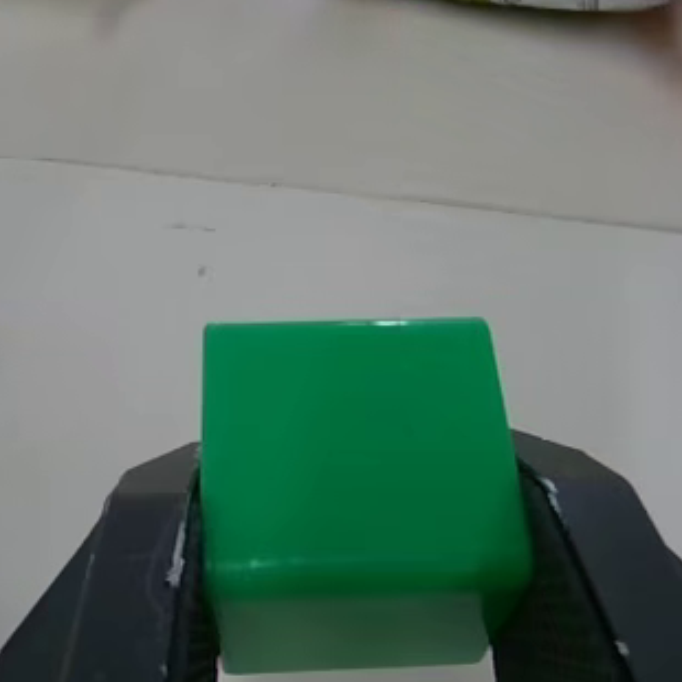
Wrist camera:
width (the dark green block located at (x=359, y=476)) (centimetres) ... 2.8
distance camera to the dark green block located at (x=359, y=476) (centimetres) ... 7.7
